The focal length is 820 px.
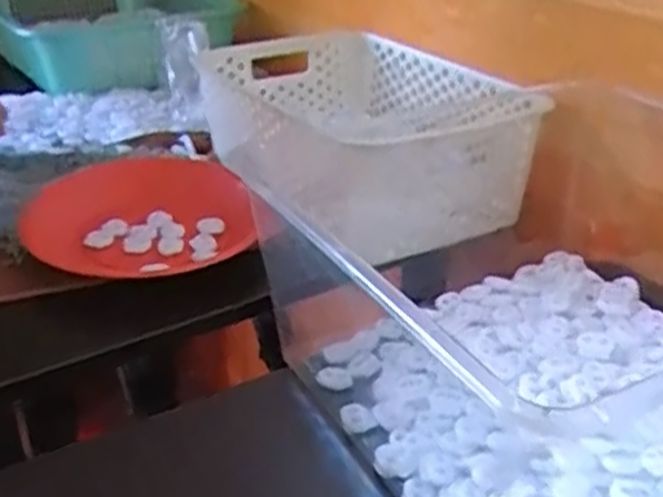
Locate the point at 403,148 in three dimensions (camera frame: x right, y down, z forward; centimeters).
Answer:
(5.7, -8.0, 65.3)

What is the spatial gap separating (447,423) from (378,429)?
4.1 centimetres

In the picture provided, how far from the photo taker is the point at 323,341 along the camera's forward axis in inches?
21.89

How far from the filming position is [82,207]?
2.645 feet

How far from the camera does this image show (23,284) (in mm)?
639

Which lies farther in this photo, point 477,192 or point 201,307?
point 477,192

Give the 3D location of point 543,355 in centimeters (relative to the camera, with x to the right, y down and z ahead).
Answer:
(13.2, 6.7, 51.3)

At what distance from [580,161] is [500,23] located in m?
0.54

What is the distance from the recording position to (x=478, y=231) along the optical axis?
2.306 feet

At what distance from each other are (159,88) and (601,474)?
81.5 centimetres

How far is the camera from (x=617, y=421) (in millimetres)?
457

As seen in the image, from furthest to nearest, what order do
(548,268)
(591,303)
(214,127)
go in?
(214,127) → (548,268) → (591,303)

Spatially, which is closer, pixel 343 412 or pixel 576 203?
pixel 343 412

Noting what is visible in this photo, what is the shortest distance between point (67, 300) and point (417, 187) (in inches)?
11.09

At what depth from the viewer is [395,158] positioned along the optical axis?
653mm

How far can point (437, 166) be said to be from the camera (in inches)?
25.77

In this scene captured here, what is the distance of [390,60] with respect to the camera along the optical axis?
87.6 cm

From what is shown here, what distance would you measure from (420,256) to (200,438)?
0.27 metres

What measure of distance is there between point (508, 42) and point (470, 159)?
516 millimetres

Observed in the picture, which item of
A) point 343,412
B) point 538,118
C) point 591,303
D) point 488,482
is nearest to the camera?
point 488,482

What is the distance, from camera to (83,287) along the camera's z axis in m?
0.62

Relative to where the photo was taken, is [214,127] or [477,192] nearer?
[477,192]

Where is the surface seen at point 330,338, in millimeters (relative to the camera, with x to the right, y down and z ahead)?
(0, 61, 559)
